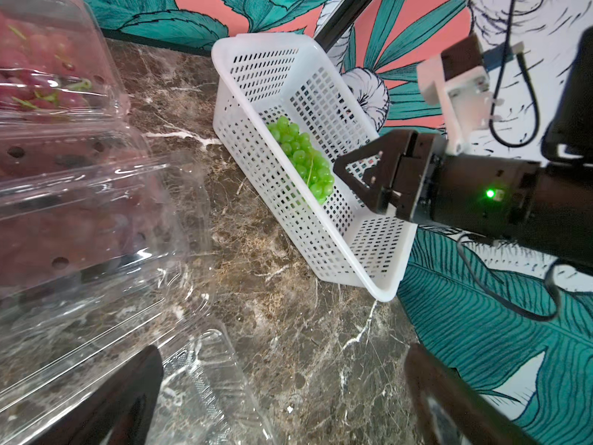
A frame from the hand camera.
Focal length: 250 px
Quick one: depth of the point at [403, 139]? Close to 8.0 inches.
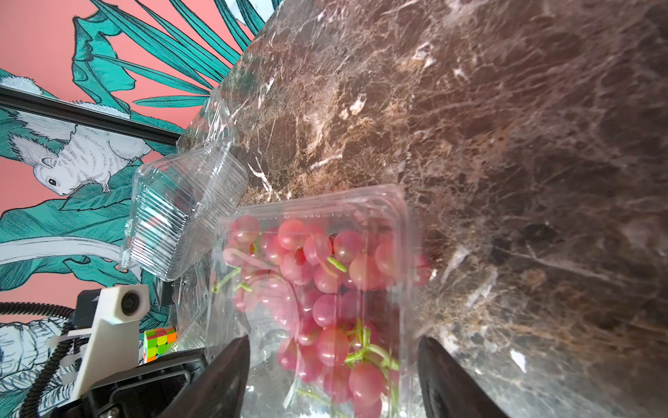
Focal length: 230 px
Quick one: depth of the empty container seen at [180, 217]? Close to 9.6 inches.
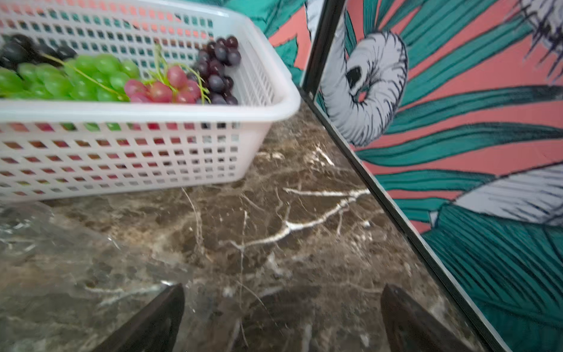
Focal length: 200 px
Quick one: depth of the point at [412, 224]? Close to 12.2 inches.
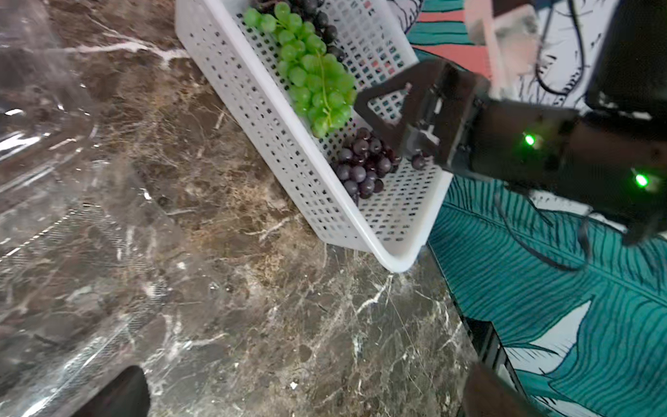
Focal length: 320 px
Quick one: depth of the point at [111, 354]? Close to 8.8 inches.
